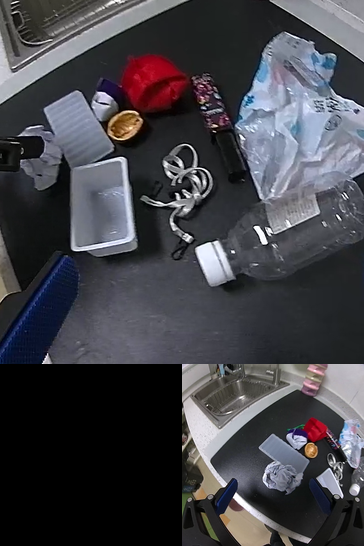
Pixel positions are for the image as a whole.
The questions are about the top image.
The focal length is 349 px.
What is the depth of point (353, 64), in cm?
39.5
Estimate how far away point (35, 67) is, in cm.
43.7
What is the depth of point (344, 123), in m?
0.275
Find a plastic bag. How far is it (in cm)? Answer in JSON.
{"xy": [300, 127], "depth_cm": 27.9}
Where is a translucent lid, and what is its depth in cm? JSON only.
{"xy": [79, 130], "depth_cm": 35.4}
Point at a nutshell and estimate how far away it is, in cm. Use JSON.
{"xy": [124, 127], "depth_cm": 34.8}
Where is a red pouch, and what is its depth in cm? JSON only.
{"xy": [153, 85], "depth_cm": 33.2}
